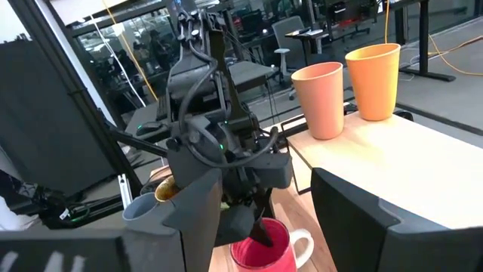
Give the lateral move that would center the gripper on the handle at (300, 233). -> 7.0 cm to the right
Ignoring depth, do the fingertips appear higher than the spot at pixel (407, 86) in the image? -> no
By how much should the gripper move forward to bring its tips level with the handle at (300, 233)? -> about 19.9 cm
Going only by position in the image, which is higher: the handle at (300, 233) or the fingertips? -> the fingertips
